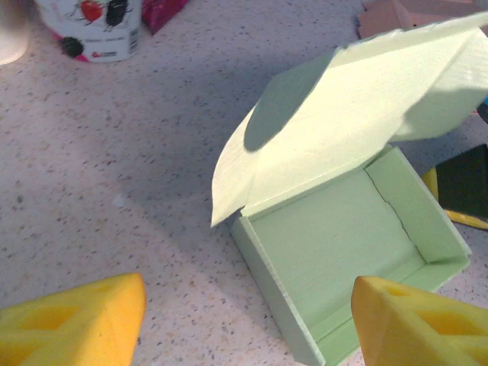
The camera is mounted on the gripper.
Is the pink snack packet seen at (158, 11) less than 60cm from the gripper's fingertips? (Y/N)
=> Y
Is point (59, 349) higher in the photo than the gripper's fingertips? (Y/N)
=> N.
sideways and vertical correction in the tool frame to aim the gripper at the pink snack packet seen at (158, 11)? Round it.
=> Go 8cm to the left and 9cm up.
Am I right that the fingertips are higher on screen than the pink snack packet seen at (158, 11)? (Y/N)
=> N.
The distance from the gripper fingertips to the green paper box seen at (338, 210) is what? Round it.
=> Something like 18cm.
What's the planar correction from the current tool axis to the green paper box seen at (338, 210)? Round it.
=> It's 8cm to the right and 6cm down in the gripper's frame.
